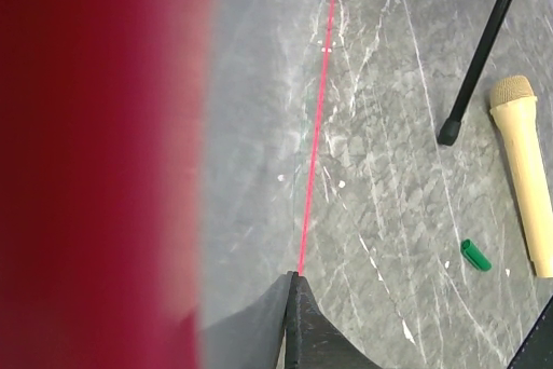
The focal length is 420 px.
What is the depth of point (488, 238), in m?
0.457
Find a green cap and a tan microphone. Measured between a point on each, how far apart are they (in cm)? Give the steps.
Green cap: at (468, 249), depth ≈ 42.4 cm
Tan microphone: at (514, 100), depth ≈ 46.5 cm
Offset in the image plane ≈ 17.8 cm
Depth offset = 46.5 - 42.4 = 4.1 cm
Straight-line distance = sqrt(offset in the image plane^2 + depth offset^2) = sqrt(17.8^2 + 4.1^2) = 18.3 cm
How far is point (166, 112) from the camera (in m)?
0.213
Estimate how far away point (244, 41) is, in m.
0.272
